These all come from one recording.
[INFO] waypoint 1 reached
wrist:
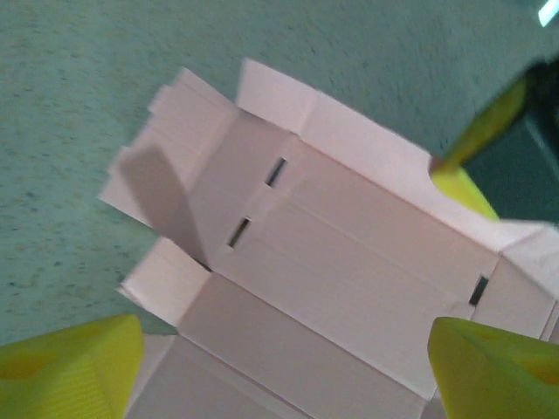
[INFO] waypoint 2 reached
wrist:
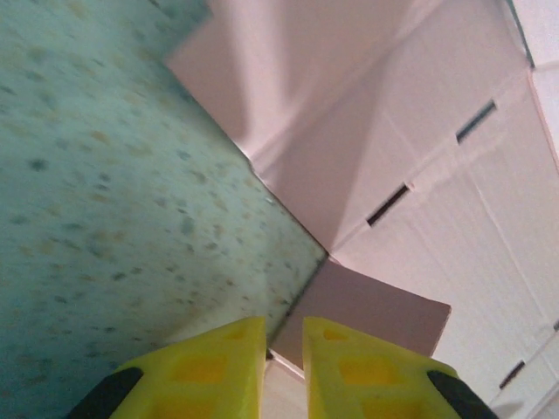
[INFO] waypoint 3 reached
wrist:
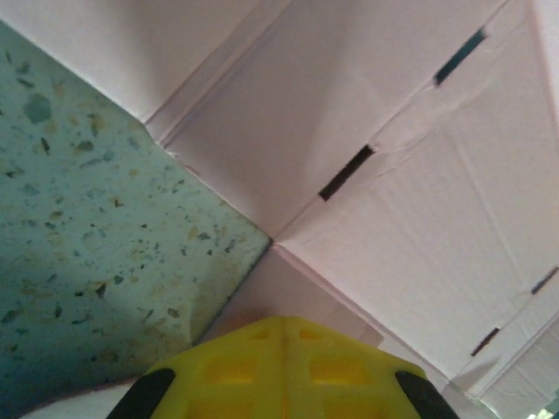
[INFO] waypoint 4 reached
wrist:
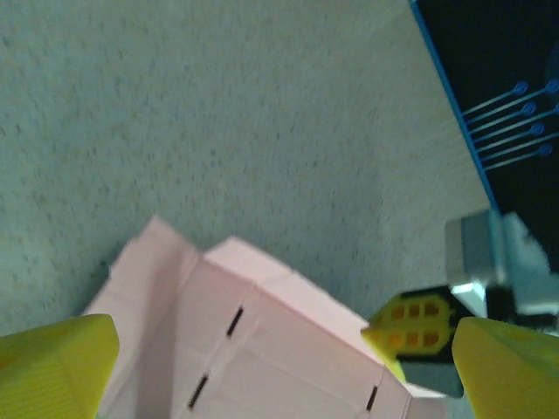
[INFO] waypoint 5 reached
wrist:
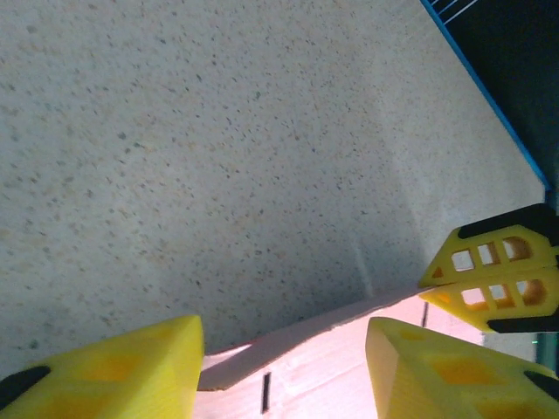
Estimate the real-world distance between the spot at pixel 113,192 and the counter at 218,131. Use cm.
8.1
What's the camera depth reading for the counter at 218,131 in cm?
22.8
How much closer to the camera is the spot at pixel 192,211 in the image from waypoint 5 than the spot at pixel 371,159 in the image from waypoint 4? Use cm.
19.0
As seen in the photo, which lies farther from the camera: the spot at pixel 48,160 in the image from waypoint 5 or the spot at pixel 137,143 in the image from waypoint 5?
spot at pixel 137,143 in the image from waypoint 5
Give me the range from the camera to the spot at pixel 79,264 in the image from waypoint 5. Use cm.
16.1
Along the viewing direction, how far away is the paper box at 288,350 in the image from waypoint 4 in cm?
23.8
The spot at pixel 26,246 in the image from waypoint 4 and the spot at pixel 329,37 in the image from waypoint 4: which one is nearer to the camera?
spot at pixel 26,246 in the image from waypoint 4
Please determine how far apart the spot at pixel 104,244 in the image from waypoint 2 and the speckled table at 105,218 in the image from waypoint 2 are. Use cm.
0.7
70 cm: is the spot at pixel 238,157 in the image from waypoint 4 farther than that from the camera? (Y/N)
N
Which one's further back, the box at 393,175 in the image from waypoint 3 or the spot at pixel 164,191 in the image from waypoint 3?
box at 393,175 in the image from waypoint 3
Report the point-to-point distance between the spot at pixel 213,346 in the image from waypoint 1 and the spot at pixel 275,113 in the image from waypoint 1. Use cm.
14.5
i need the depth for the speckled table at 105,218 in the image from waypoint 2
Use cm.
8.8
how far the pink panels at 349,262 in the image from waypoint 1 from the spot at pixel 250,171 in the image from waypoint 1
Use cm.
8.4
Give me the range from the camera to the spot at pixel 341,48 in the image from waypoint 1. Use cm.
29.9
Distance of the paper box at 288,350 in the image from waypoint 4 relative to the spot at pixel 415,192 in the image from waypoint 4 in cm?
28.5
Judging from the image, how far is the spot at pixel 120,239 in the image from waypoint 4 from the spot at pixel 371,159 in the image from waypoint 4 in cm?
28.6
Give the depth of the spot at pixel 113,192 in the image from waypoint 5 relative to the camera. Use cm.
17.9
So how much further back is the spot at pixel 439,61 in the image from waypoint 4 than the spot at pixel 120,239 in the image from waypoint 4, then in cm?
42.7
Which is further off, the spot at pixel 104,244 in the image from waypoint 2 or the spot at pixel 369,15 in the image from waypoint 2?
spot at pixel 369,15 in the image from waypoint 2
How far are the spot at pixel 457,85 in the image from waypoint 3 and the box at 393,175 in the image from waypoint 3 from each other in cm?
3.3
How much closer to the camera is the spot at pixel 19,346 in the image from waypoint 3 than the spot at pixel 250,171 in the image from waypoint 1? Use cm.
14.8
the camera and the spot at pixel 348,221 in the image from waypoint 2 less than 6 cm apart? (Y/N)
N
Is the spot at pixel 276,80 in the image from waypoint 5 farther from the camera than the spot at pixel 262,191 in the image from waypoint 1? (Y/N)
Y
